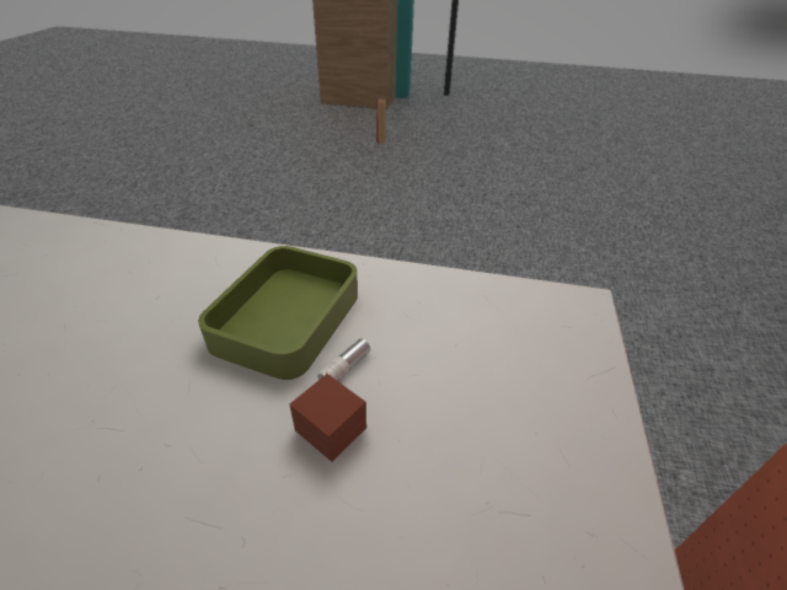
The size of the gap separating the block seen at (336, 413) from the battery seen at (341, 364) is 1 cm.
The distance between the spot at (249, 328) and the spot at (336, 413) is 14 cm.
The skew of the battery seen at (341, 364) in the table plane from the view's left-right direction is 52 degrees.
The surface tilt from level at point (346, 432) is 90 degrees.
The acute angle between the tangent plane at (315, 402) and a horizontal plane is 0 degrees.
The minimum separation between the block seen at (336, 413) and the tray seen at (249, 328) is 3 cm.
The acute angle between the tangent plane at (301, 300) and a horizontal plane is 0 degrees.
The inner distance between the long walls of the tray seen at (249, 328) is 9 cm.
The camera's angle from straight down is 50 degrees.
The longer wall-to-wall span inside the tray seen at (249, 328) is 12 cm.
